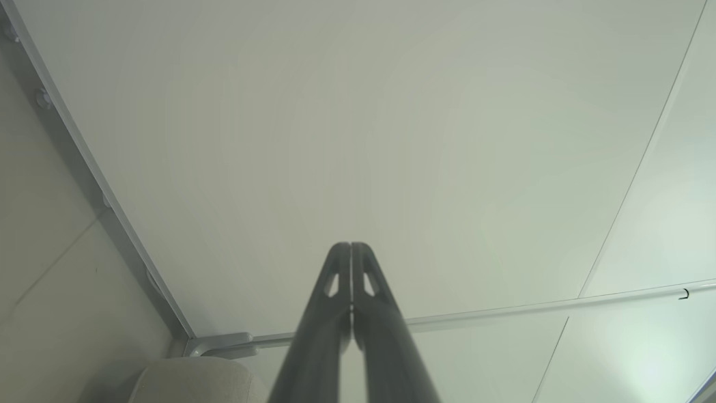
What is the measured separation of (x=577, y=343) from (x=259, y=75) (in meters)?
1.081

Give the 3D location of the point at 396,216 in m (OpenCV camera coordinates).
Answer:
(0.081, 0.032, 0.721)

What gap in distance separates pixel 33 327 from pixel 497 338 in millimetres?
1019

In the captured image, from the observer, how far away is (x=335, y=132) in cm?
60.6

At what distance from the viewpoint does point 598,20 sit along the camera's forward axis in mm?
509

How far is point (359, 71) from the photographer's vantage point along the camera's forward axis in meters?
0.542

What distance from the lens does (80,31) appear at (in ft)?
1.599

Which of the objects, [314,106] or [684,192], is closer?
[314,106]

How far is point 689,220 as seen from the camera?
0.737 metres

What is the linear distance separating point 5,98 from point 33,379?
0.450 m

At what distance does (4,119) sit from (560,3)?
2.865 ft

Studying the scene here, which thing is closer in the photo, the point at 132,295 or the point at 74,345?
the point at 74,345

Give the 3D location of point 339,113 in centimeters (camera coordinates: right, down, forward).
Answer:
(-3.3, -15.4, 58.4)

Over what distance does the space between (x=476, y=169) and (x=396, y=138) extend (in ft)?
0.572

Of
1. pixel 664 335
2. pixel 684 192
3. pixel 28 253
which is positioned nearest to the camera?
pixel 28 253

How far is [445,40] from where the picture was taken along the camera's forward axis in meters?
0.521

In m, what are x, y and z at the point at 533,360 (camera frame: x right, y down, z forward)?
(0.527, 0.481, 0.994)

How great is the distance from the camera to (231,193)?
0.677 metres

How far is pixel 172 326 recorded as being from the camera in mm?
930

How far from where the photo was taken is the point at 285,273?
0.819 metres

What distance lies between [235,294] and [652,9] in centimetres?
101.4

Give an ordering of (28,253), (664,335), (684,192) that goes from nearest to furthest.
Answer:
(28,253)
(684,192)
(664,335)
